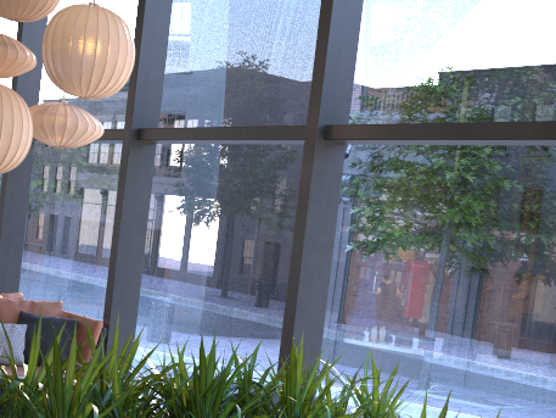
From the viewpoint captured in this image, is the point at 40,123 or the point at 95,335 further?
the point at 95,335

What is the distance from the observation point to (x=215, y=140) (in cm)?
658

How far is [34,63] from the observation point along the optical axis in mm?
6178

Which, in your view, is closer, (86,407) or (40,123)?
(86,407)

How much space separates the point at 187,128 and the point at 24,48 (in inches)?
45.0

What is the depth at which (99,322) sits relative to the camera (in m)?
7.25

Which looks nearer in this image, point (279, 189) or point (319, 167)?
point (319, 167)

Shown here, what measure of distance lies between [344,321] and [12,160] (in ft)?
6.17

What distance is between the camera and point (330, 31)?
565 centimetres

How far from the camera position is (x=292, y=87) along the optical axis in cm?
621

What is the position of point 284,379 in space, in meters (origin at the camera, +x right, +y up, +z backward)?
(0.02, -0.70, -4.39)

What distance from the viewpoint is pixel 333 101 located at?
18.7 feet

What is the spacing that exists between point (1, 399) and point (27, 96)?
5.61 metres

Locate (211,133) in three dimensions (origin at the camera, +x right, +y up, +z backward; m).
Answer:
(-0.39, 0.45, -6.59)

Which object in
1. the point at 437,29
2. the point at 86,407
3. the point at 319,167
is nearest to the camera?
the point at 86,407

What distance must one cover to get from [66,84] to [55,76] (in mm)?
67

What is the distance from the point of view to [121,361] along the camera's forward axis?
4.22m

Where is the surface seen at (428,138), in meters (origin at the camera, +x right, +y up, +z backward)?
(0.70, 0.33, -5.00)

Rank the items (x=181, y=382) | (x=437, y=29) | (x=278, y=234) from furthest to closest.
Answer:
(x=278, y=234)
(x=437, y=29)
(x=181, y=382)

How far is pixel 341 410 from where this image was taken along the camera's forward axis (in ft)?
14.7

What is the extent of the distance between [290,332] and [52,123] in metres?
1.70

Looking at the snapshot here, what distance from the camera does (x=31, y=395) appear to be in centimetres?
410

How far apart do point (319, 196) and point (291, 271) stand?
0.42 metres
